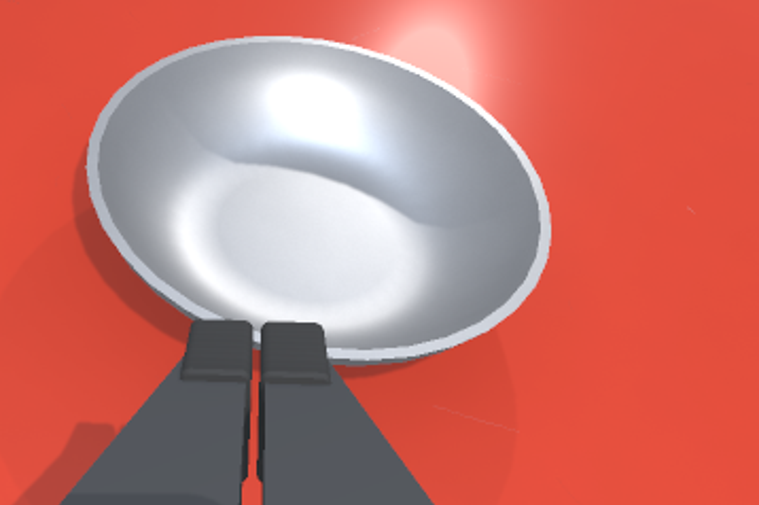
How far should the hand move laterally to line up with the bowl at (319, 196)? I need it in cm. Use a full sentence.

To line the gripper up with the bowl at (319, 196), it needs to move 1.7cm right.

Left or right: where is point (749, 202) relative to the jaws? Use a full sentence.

For alignment with point (749, 202), the direction of travel is right.

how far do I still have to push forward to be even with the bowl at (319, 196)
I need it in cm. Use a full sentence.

To be level with the bowl at (319, 196), the gripper must still advance 18.4cm.

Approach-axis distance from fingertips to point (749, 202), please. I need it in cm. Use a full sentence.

The remaining forward travel before the fingers are even with point (749, 202) is 21.9cm.

